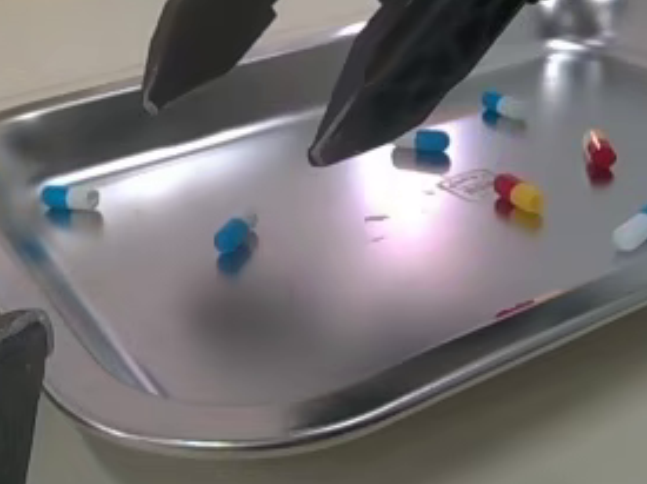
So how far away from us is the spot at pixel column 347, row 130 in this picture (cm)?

20.9 centimeters

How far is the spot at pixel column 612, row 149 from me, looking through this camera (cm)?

30.5 centimeters

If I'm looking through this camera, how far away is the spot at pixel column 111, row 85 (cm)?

32.4 centimeters

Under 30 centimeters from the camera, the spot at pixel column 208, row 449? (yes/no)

Yes

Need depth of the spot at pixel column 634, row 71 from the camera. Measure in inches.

14.5 inches

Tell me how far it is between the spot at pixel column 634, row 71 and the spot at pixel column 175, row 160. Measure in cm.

18.5 centimeters

